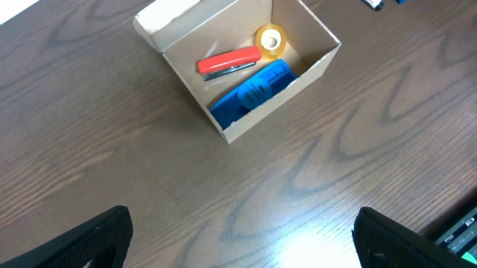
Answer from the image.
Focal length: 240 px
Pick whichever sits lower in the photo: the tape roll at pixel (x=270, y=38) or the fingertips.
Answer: The fingertips
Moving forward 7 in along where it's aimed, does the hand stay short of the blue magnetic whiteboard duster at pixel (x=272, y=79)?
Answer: Yes
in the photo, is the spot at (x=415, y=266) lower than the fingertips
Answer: Yes
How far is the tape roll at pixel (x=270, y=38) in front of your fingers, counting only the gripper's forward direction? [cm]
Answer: 36 cm
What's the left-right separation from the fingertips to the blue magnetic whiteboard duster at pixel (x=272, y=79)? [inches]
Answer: 2 in to the right
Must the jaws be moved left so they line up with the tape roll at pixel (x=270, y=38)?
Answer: No
